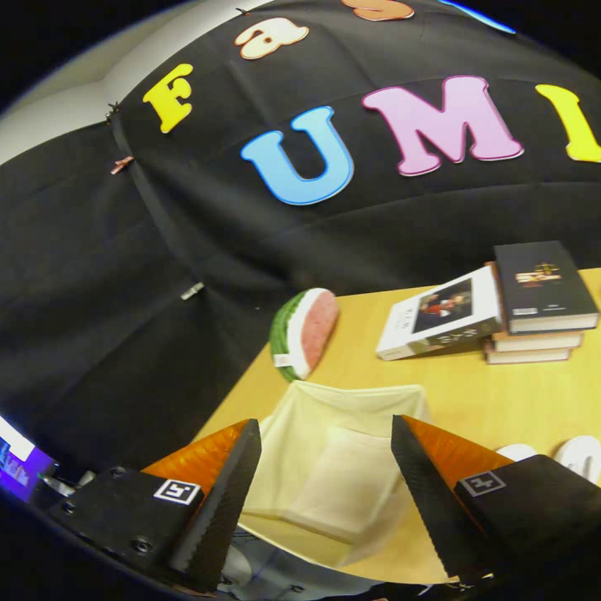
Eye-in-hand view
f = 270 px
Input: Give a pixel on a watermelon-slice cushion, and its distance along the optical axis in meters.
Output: (305, 332), 0.614 m
